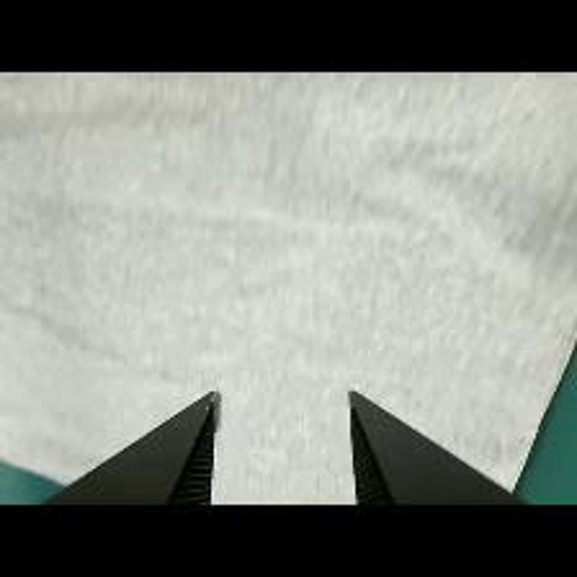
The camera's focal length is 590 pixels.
How far back from the lens is the spot at 60,482?
[1] 0.42 m [2] 0.24 m
1
Does the spot at 431,452 lie beyond 0.05 m of the camera?
[1] Yes [2] No
1
Depth of the spot at 153,472 from the viewer?
[1] 0.06 m [2] 0.12 m
2
Say the depth of the spot at 109,477.
[1] 0.22 m [2] 0.11 m
2
does the spot at 575,209 sit closer to the lens than the spot at 132,452 does
[1] No [2] Yes
1
Taking 0.3 m as the threshold, is the spot at 367,410 beyond it from the camera?
[1] Yes [2] No
2
